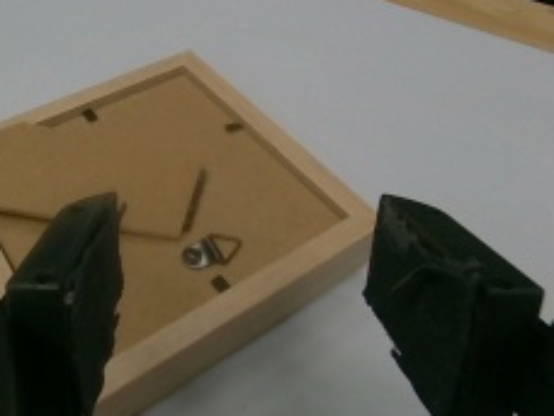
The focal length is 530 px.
From the viewpoint of this photo, point (336, 96) is 27.5 cm away.
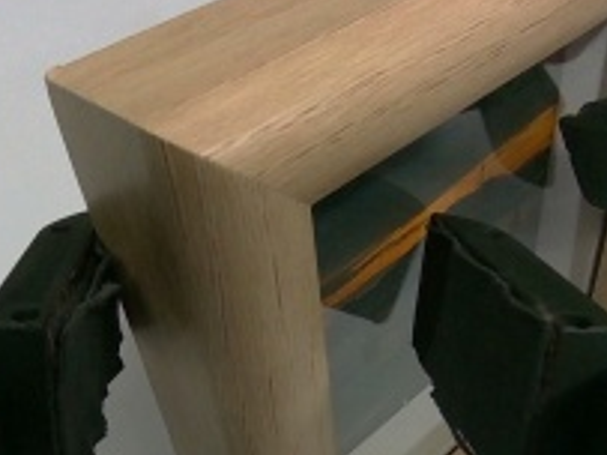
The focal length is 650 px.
From the viewpoint of this photo, point (222, 276) is 6.8 cm away.
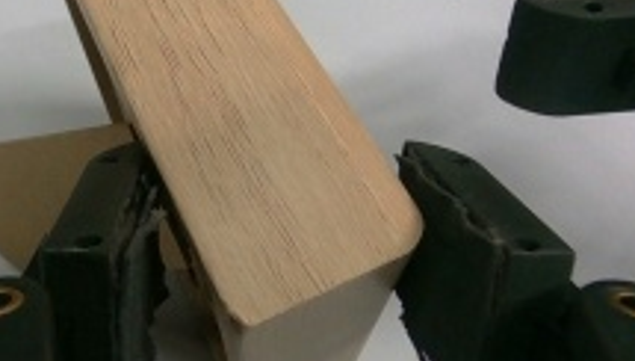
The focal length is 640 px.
From the viewpoint of this photo, the cardboard-coloured back stand near (22, 190) is 17.0 cm away.
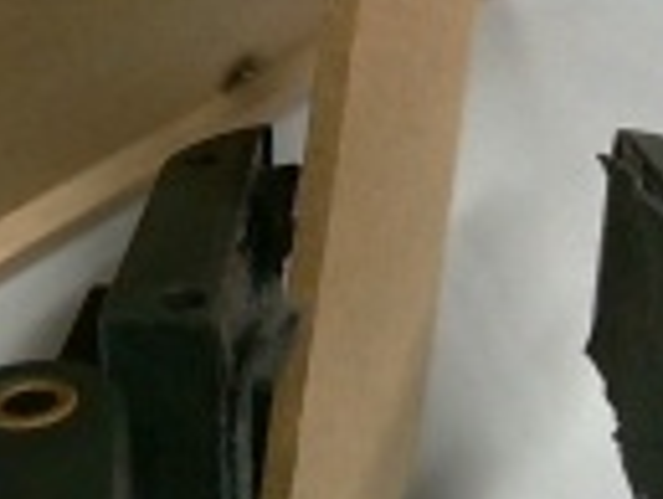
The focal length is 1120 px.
From the viewpoint of this photo, point (547, 408) is 17.2 cm away.
